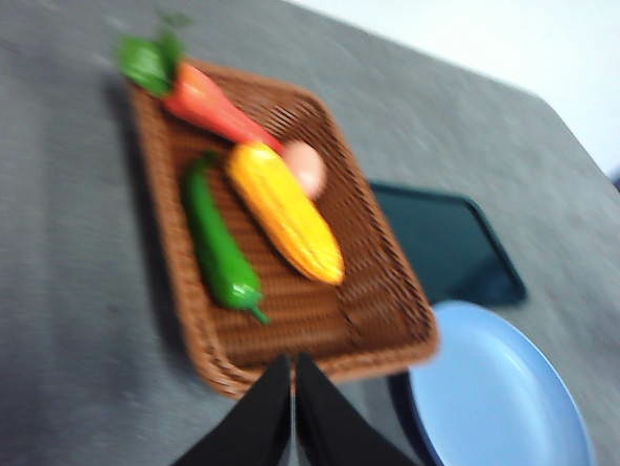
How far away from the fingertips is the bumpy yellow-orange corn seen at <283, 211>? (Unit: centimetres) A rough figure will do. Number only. 25
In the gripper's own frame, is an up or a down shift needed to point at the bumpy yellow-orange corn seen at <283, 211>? down
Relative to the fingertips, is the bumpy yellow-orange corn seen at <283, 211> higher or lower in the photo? Higher.
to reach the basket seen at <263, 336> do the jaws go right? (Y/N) N.
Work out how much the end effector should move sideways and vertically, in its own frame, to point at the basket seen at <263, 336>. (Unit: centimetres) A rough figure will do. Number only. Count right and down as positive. [-2, 11]
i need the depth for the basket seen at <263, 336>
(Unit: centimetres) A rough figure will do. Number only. 35
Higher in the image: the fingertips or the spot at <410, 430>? The fingertips.
